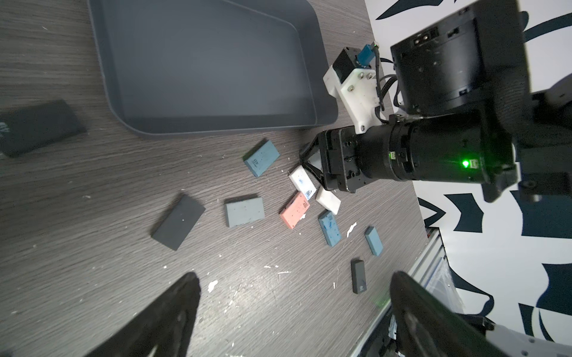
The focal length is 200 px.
Operator: To move the black eraser seen at x=177, y=225 toward the frame edge it is already nearest, should the wrist yaw left or right?
A: left B: right
Robot: B: right
Operator: If tape were laid horizontally from the left edge of the picture, which would it reach using less tape, the black eraser seen at x=177, y=225 or the salmon eraser seen at x=296, y=207?
A: the salmon eraser B: the black eraser
Robot: B: the black eraser
Operator: A graduated filter darkens the photo progressively toward its bottom edge. Which of the black eraser seen at x=177, y=225 or the blue eraser seen at x=265, y=156 gets darkened more?
A: the blue eraser B: the black eraser
Robot: B: the black eraser
